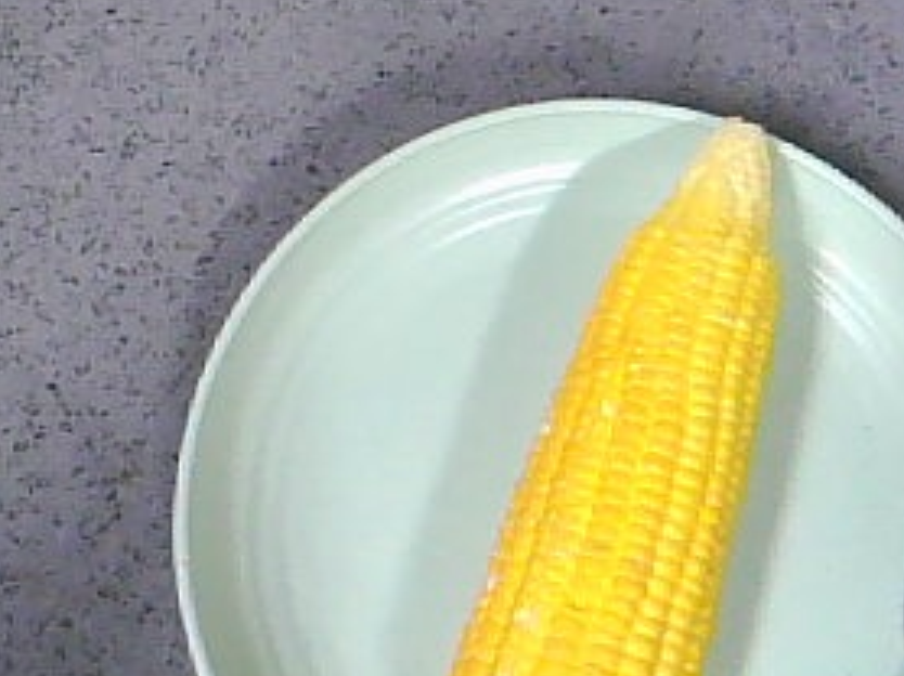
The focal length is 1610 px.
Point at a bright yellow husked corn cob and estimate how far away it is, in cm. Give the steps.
Position in the image: (577, 671)
Opposite edges: (516, 497), (726, 554)
Size in the image = √((726 − 516)² + (554 − 497)²) = 218 px
True size ≈ 4.6 cm
Depth = focal length × true size / size in the image = 1610 × 4.6 / 218 = 34.0 cm
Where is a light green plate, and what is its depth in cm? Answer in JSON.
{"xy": [388, 359], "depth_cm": 40.2}
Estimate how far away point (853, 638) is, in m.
0.369
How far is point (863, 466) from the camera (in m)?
0.383
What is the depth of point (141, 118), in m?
0.444
